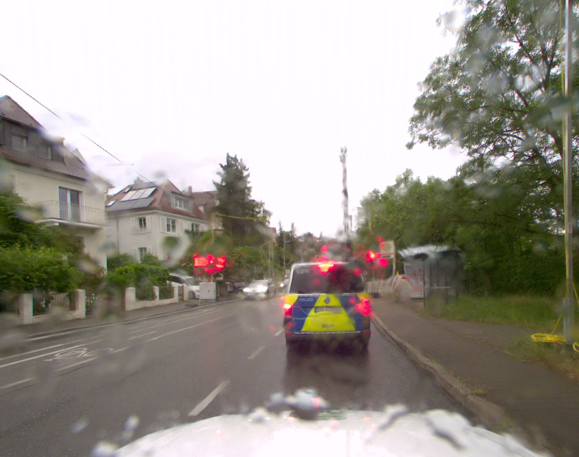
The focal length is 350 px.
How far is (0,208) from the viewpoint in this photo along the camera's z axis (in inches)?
589

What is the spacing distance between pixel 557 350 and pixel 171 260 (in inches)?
1325

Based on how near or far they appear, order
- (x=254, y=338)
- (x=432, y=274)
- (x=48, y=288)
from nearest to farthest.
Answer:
1. (x=254, y=338)
2. (x=48, y=288)
3. (x=432, y=274)

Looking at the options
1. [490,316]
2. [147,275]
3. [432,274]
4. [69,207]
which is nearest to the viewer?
[490,316]

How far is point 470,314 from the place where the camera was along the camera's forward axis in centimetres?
1061

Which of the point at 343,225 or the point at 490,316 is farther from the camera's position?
the point at 343,225

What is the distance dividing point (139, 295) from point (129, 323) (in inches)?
250

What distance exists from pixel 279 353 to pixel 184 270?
24.6 m

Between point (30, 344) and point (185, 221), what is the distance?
3161 cm

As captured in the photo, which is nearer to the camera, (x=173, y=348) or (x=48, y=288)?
(x=173, y=348)

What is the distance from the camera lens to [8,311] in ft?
39.1

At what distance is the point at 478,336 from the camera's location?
775cm

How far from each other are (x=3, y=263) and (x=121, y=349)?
6.50 m

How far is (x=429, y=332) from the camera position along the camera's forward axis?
28.1 feet

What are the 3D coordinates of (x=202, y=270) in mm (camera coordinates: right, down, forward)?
(-8389, 4166, 34289)

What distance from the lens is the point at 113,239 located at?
37.7 m

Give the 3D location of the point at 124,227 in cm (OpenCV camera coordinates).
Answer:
(-1687, 8, 3728)

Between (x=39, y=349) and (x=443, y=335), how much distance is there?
944 centimetres

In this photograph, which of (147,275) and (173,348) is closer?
(173,348)

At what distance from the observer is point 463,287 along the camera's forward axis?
2131cm

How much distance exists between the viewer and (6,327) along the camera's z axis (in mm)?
11365

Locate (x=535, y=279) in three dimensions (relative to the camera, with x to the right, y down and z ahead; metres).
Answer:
(10.72, 2.17, 14.21)

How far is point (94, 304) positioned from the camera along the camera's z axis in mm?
19963
